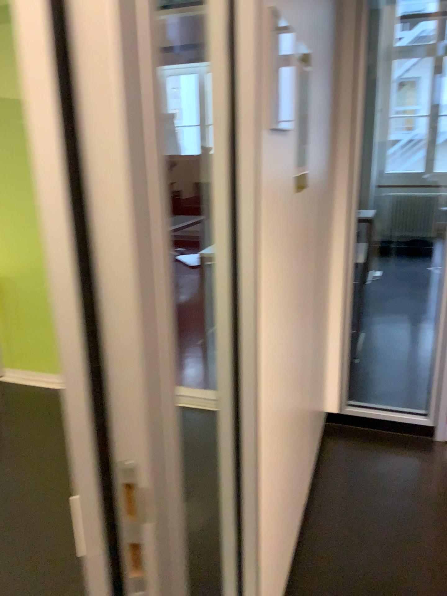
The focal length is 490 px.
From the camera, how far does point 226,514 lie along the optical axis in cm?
113

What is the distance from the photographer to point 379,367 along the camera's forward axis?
3.48m

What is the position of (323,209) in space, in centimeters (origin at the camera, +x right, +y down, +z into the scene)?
(49, -40, 241)

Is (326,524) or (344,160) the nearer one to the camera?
(326,524)

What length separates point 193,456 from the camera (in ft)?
6.96

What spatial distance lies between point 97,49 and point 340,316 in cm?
232

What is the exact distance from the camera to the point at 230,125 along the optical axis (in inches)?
36.2

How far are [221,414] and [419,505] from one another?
1502 millimetres

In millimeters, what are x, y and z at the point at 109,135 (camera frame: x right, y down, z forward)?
(-108, -149, 470)

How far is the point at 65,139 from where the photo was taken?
450 mm

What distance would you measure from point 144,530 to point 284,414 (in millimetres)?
979

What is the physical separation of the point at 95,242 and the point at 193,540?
1.65 m

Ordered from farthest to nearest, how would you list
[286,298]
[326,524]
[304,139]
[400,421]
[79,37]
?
[400,421]
[326,524]
[304,139]
[286,298]
[79,37]

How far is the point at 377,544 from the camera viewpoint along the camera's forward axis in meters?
1.87

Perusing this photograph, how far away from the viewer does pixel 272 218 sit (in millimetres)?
1114

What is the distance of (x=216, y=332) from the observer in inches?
39.2

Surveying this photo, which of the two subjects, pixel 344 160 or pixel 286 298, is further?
pixel 344 160

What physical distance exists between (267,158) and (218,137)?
0.20m

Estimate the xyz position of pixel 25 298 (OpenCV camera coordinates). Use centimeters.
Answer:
(-126, 4, 316)

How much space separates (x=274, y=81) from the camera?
0.94 m

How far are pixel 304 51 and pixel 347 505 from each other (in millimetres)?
1771

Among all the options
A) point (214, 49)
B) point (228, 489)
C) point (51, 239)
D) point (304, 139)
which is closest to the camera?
point (51, 239)

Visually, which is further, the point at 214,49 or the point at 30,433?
the point at 30,433
